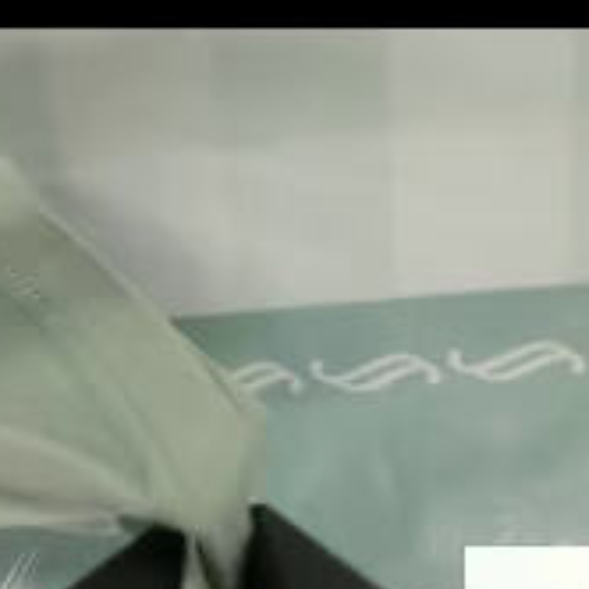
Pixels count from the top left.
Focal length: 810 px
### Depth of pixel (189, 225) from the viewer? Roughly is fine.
About 21 cm

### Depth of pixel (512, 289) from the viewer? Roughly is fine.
About 22 cm

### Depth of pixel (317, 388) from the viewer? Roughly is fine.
About 23 cm

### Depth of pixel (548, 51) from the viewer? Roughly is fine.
About 20 cm

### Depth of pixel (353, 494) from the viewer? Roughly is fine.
About 23 cm

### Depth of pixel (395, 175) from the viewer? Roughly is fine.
About 21 cm

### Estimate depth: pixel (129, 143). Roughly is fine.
About 21 cm

